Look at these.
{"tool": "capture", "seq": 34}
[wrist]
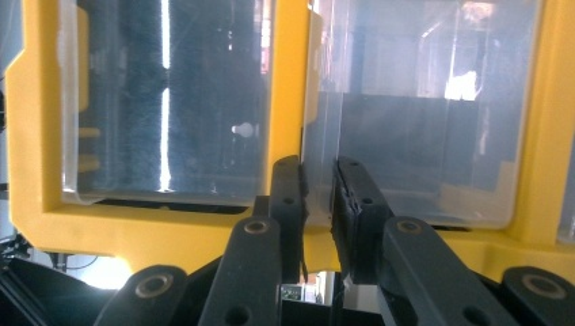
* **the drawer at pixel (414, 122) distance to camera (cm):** 10
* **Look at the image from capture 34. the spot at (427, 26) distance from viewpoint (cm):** 9
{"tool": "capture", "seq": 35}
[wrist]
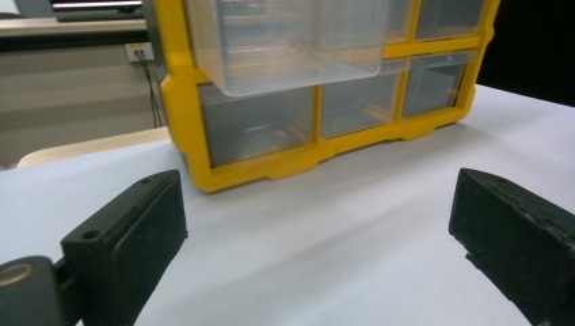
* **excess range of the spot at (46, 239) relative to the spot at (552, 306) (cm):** 17
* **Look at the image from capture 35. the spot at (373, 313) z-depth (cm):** 18
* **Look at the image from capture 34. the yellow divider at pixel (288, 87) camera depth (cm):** 9
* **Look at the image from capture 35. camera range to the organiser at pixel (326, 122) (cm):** 32
